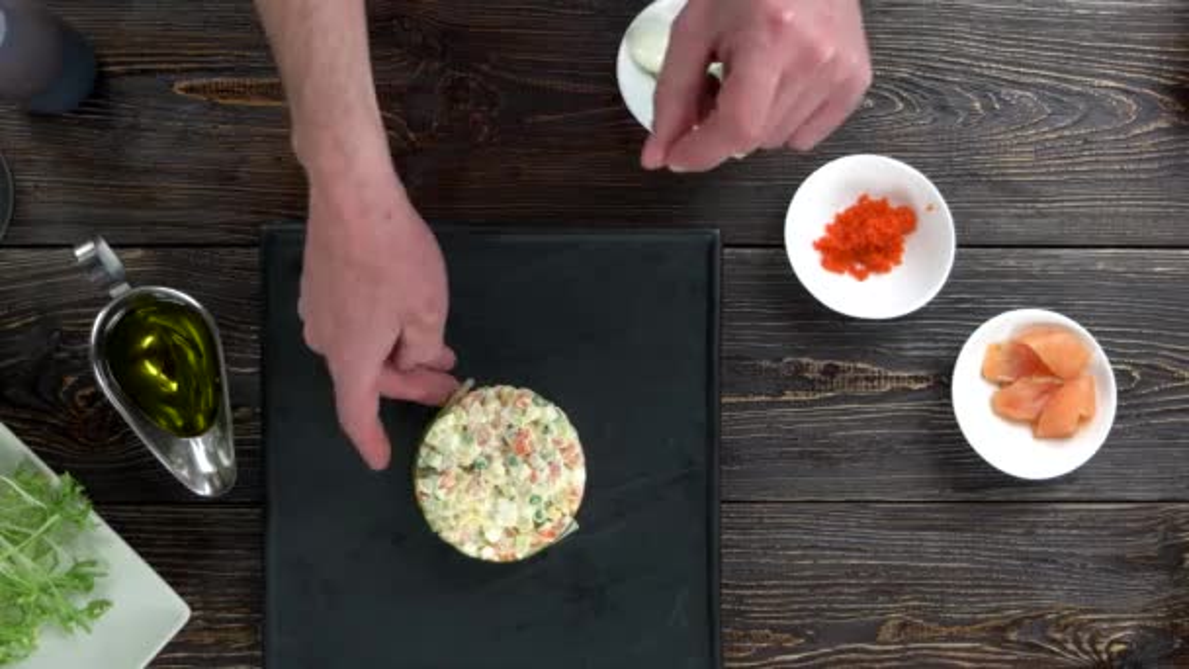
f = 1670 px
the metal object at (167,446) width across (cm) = 7.4
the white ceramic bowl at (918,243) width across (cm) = 10.8
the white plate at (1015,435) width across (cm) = 10.5
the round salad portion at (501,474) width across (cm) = 10.3
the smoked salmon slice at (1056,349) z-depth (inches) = 40.3
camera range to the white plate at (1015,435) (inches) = 40.8
